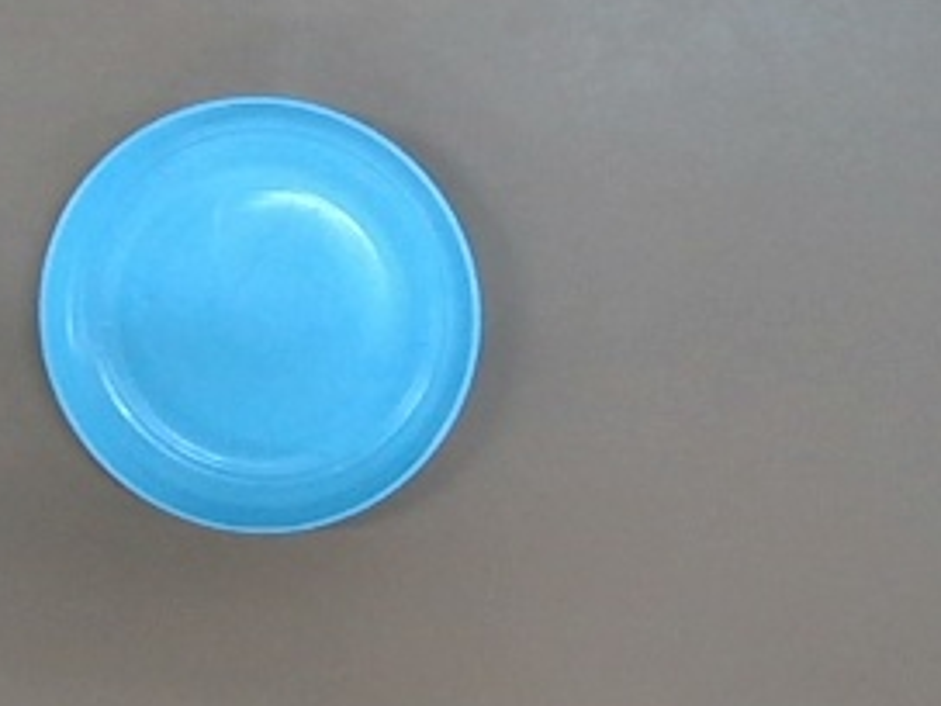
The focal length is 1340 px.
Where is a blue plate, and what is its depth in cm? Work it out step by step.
Pixel: (257, 316)
Opposite edges: (39, 316), (482, 316)
Size in pixels = 482 - 39 = 443 px
Physical size ≈ 20.0 cm
Distance = focal length * physical size / size in pixels = 1340 * 20.0 / 443 = 60.5 cm
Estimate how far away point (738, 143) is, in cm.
60.8
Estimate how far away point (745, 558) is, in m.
0.639
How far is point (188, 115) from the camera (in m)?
0.588
